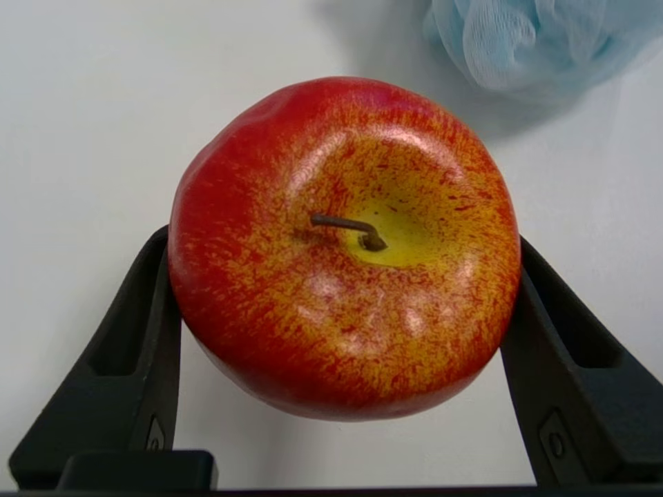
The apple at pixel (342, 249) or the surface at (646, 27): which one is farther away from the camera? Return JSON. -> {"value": "surface at (646, 27)"}
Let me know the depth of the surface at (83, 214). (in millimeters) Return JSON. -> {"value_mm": 186}
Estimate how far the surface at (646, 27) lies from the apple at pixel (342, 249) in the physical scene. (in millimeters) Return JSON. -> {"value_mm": 183}
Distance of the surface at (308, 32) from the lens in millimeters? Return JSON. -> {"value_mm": 230}
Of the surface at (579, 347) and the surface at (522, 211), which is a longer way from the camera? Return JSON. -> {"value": "surface at (522, 211)"}
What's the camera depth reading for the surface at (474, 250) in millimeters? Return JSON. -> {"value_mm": 88}
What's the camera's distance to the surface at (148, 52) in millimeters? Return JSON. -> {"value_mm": 211}
